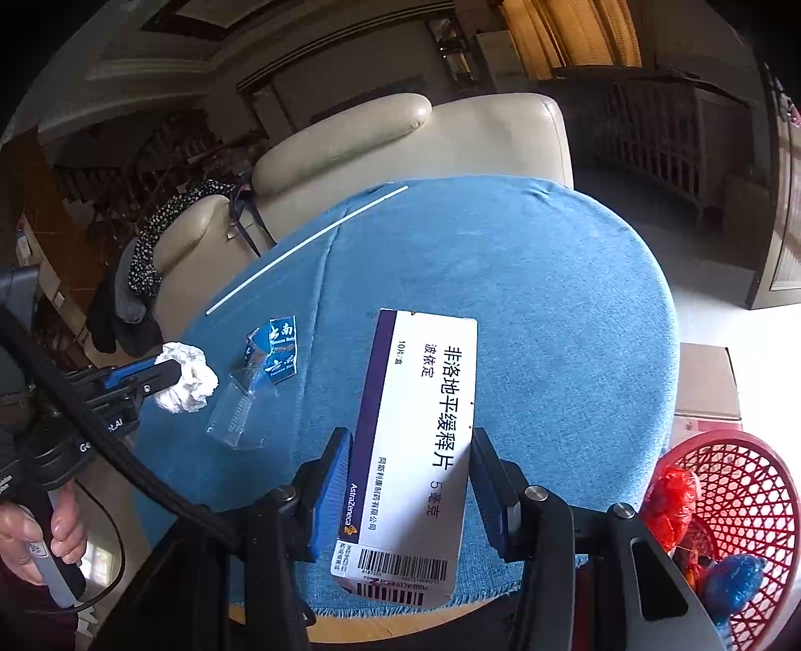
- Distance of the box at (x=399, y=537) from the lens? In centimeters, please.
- approx. 9.4 centimeters
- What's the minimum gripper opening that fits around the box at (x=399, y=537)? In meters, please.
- approx. 0.044 meters
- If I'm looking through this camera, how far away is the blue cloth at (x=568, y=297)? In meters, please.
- approx. 0.260 meters
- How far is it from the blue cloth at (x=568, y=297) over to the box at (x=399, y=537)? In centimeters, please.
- approx. 25.7 centimeters
